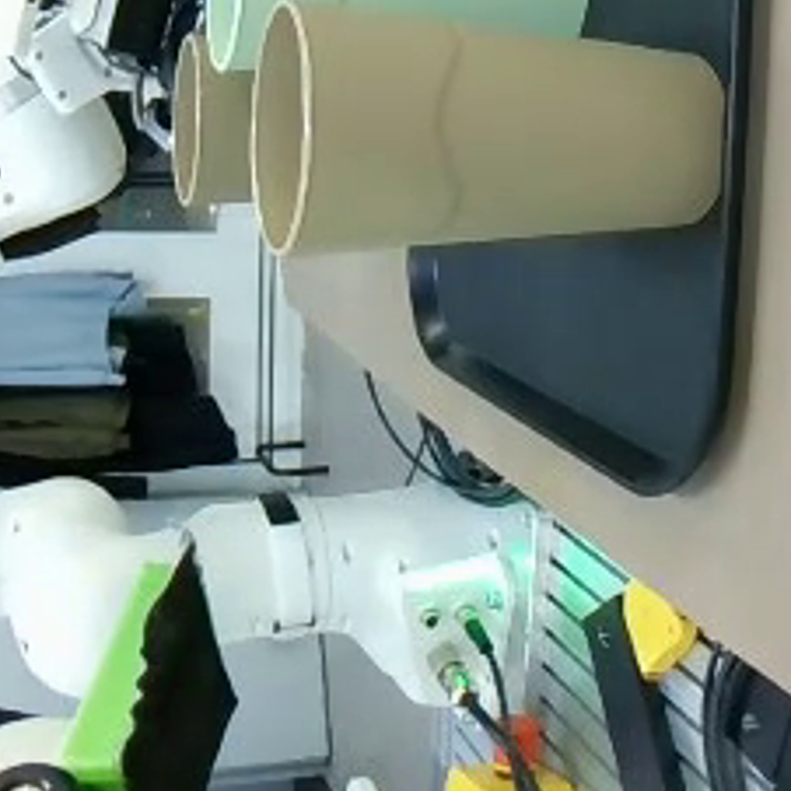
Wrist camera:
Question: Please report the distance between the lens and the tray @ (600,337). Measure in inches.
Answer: 21.4 inches

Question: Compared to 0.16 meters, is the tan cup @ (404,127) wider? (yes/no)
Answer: No

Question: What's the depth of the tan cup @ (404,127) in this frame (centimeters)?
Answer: 39.1 centimeters

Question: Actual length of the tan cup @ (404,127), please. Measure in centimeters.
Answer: 16.9 centimeters

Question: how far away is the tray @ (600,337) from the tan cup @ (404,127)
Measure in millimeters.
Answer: 184 millimeters

